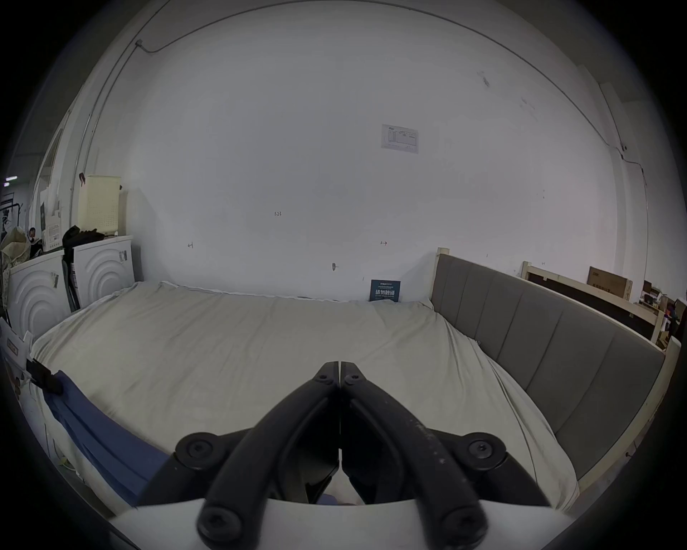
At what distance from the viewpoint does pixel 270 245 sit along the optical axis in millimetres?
1123

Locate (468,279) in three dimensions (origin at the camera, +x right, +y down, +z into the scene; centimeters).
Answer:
(52.0, 1.6, 74.5)

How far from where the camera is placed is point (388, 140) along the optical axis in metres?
0.993

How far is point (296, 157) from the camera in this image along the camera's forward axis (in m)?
1.010

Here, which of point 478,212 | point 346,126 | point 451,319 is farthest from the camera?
point 478,212

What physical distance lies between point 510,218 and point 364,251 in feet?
3.621

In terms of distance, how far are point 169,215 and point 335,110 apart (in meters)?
1.317

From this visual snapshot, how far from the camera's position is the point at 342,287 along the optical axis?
46.69 inches

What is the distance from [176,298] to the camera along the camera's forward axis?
860mm

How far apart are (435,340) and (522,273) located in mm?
1183

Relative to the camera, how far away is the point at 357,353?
0.623 metres

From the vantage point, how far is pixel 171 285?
3.322 ft

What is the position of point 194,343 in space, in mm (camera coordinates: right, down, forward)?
(-510, 231, 546)

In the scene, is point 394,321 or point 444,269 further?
point 444,269

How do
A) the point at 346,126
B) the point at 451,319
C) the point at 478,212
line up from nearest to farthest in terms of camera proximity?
the point at 451,319 → the point at 346,126 → the point at 478,212

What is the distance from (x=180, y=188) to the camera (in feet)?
3.330

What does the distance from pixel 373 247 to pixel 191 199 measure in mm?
1226

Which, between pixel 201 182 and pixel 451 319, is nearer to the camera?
pixel 451 319

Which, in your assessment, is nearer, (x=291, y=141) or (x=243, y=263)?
(x=291, y=141)

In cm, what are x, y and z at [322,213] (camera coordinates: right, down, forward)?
(-11.5, -34.4, 109.0)

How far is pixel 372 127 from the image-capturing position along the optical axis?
972 millimetres

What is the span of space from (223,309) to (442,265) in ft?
3.701

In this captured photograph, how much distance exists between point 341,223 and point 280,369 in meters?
0.823
